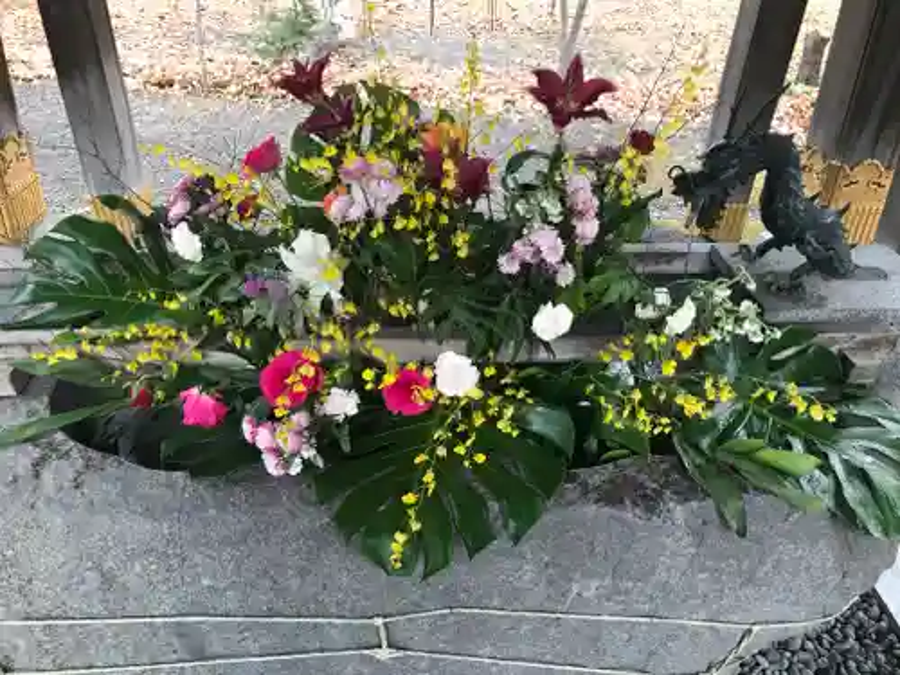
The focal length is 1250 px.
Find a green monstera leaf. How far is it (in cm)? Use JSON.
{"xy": [452, 485], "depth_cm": 192.2}
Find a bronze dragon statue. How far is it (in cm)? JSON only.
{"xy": [773, 206], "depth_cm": 201.2}
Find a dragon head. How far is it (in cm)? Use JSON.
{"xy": [729, 171], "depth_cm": 197.7}
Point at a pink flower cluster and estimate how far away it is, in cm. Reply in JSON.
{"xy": [283, 443], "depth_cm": 185.1}
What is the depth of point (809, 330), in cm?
207.0
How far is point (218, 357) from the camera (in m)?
2.01
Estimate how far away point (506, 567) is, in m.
1.93
